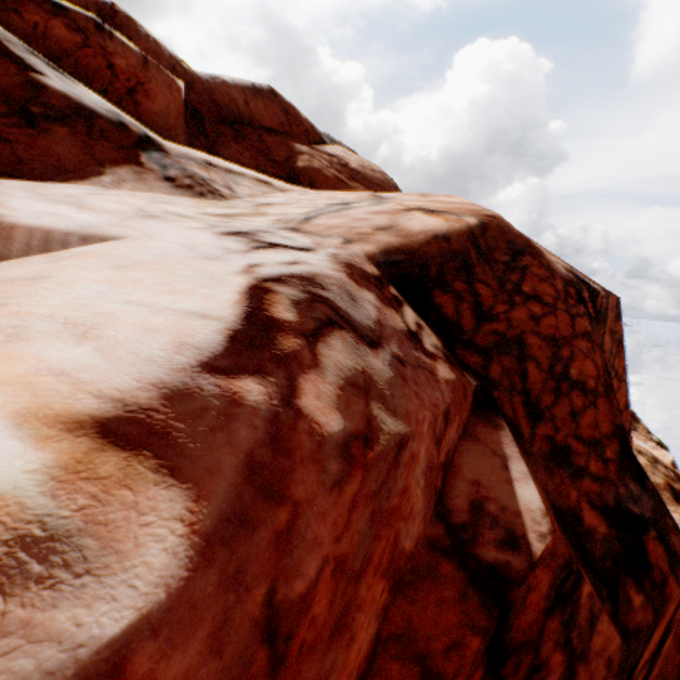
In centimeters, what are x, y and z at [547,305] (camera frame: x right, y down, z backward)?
(287, -50, -643)

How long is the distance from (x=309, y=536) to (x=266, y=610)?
34cm

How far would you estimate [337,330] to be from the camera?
12.0 feet

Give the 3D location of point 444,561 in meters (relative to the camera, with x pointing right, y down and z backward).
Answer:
(0.78, 1.63, -3.64)

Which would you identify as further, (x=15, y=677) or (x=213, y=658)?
(x=213, y=658)

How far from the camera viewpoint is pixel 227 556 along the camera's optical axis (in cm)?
173

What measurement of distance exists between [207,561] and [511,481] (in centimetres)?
334

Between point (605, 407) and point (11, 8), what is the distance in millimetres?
13999

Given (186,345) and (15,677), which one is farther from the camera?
(186,345)

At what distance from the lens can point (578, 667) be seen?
4168mm

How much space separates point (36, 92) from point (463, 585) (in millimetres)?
9464

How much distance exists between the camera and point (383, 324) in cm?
445

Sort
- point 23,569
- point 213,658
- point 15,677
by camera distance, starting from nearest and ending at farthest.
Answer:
1. point 15,677
2. point 23,569
3. point 213,658

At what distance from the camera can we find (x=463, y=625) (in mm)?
3306

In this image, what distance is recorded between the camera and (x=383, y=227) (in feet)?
21.6

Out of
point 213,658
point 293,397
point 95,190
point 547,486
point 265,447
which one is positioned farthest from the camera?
point 95,190

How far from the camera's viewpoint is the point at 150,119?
1360 cm

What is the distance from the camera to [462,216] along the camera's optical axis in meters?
7.13

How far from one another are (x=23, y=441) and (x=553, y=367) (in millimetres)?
5652

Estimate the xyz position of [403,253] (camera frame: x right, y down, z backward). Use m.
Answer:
(0.82, -1.15, -6.05)

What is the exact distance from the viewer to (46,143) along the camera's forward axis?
24.8 ft

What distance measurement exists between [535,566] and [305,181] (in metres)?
16.9
